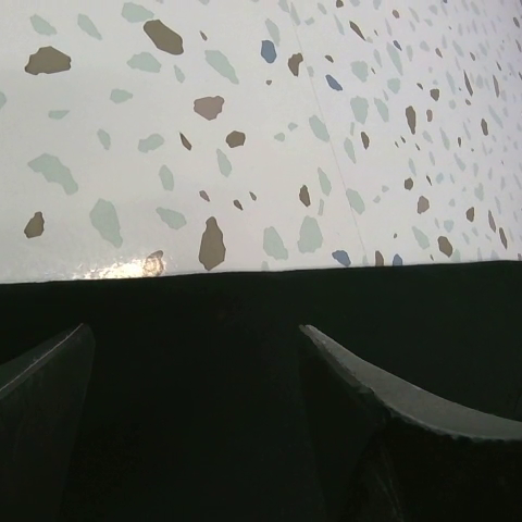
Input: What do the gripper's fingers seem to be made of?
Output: They seem to be made of dark plastic or rubber.
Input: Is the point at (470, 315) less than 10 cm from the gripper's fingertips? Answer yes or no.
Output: no
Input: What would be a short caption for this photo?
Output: Gripper facing a speckled terrazzo-style surface
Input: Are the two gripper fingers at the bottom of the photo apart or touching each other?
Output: apart
